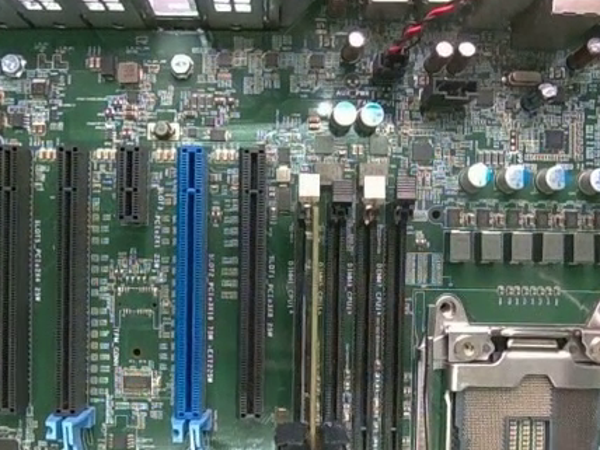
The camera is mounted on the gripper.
<question>Range to pixel <585, 16>? Use centimeters. A rough figure will do.</question>
<answer>17</answer>
<question>Find the depth of pixel <373, 303>. Use centimeters. A rough figure will do.</question>
<answer>19</answer>
<question>Need depth of pixel <42, 239> from the camera. Use centimeters. A rough figure will do.</question>
<answer>19</answer>
<question>Distance, pixel <42, 239> to pixel <585, 16>? Use centimeters. A rough figure will do.</question>
<answer>19</answer>
<question>How much is the distance from pixel <440, 34> to pixel <215, 330>? Use centimeters. A rough figure will do.</question>
<answer>13</answer>
<question>What's the distance from my viewpoint to pixel <440, 34>? Use centimeters. A rough figure will do.</question>
<answer>20</answer>
